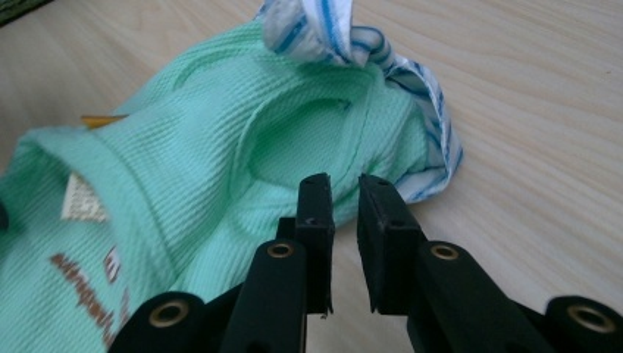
[request] Tell me the depth offset from the green cloth at pixel x=206, y=155 to pixel x=475, y=177.
[reply] 3.2 cm
[request] What distance separates the green cloth at pixel x=206, y=155 from pixel x=475, y=177?
[reply] 11.8 cm
[request] Could you estimate how far pixel x=234, y=199 is from the camera?
[reply] 12.3 cm
[request] Which is at less depth: pixel x=460, y=25 or pixel x=611, y=212?
[reply] pixel x=611, y=212
